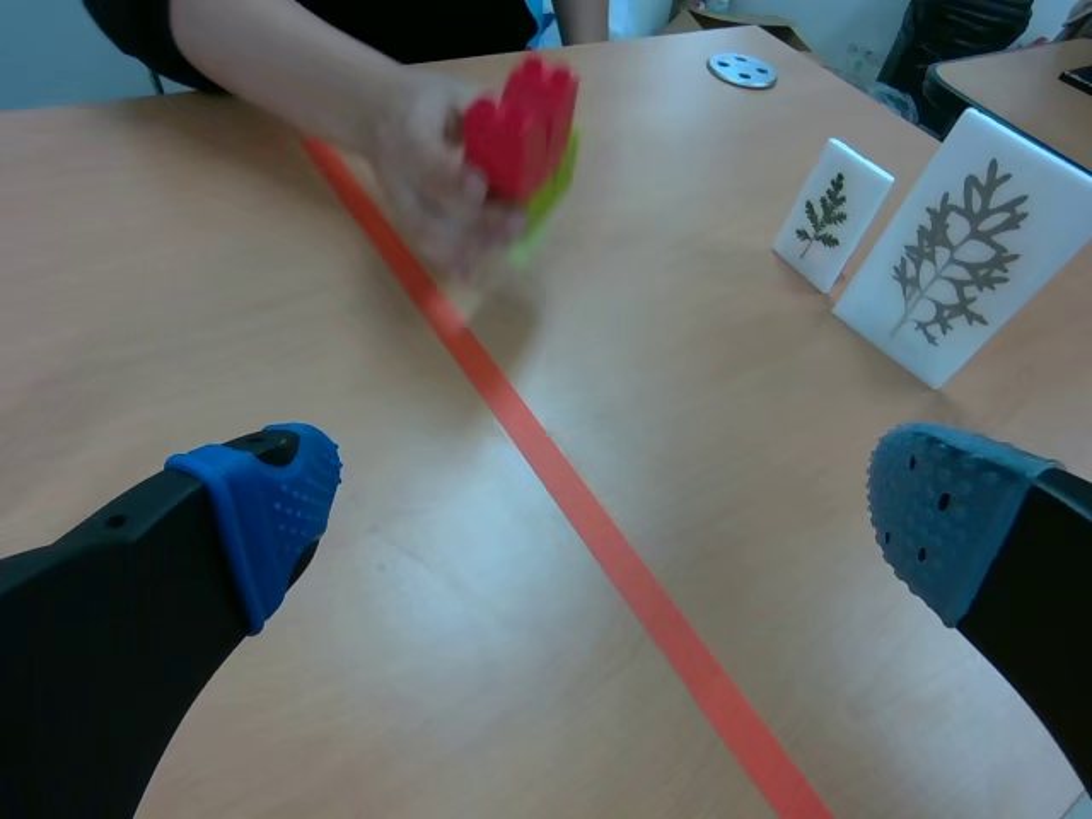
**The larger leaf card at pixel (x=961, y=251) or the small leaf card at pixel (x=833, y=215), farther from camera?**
the small leaf card

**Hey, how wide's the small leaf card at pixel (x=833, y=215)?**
54 millimeters

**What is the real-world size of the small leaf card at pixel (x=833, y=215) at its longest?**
90 millimeters

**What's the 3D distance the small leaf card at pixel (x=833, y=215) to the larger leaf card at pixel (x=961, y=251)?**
93 millimeters

